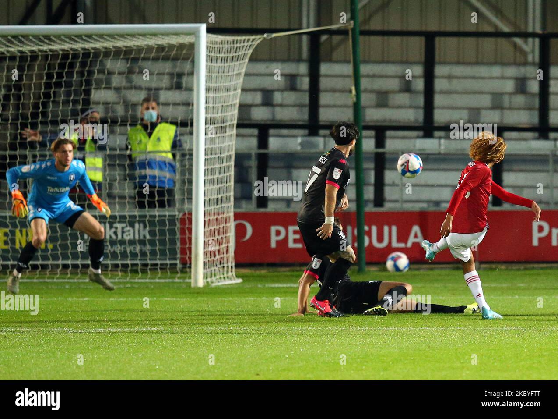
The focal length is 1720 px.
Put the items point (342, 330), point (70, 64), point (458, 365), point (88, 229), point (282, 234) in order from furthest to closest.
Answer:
1. point (70, 64)
2. point (282, 234)
3. point (88, 229)
4. point (342, 330)
5. point (458, 365)

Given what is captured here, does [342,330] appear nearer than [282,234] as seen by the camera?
Yes

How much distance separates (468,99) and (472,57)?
141 centimetres

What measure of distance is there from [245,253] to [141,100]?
8821 millimetres

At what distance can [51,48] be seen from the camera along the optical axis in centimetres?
2440

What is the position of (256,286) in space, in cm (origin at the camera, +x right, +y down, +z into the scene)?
(-28, 98, 2187)

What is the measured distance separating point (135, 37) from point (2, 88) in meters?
4.97

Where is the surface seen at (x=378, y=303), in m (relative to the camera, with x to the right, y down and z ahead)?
(0.89, 0.84, 15.40)

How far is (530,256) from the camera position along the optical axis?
87.5 ft

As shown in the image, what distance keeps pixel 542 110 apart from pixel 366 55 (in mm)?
8336

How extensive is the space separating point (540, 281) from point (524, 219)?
4062 mm

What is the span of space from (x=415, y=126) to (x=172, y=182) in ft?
16.1

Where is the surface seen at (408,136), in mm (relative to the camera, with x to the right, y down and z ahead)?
(2781, -1579, 37096)

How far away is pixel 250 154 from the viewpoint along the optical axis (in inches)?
1302

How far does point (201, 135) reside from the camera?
20.7m

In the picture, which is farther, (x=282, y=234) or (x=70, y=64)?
(x=70, y=64)

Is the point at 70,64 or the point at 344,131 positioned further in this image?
the point at 70,64

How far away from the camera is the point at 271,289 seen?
69.6ft

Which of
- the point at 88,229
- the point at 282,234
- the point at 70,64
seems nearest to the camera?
the point at 88,229

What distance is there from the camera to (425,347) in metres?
11.3

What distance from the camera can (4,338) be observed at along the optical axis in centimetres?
1264

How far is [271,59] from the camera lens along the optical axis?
38312mm

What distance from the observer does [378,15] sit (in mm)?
40908
